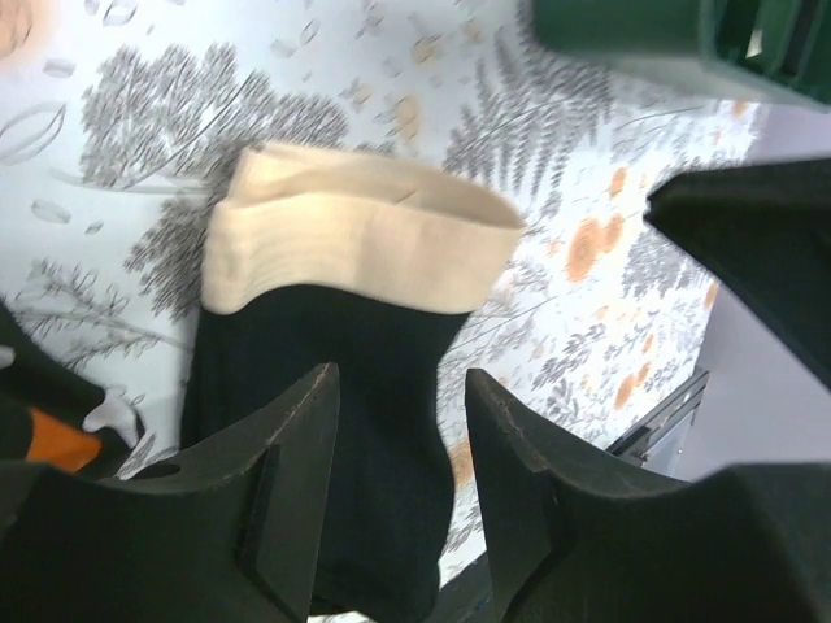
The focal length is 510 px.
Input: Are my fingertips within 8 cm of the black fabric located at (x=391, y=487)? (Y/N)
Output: N
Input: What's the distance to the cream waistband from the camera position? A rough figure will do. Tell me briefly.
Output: Measured from the camera, the cream waistband is 18 cm away.
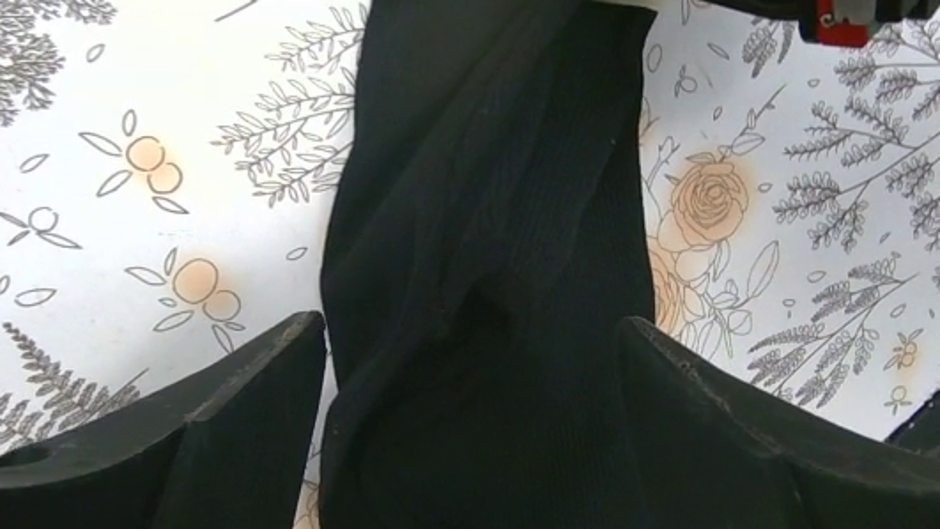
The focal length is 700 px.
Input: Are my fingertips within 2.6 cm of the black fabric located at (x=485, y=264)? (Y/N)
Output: N
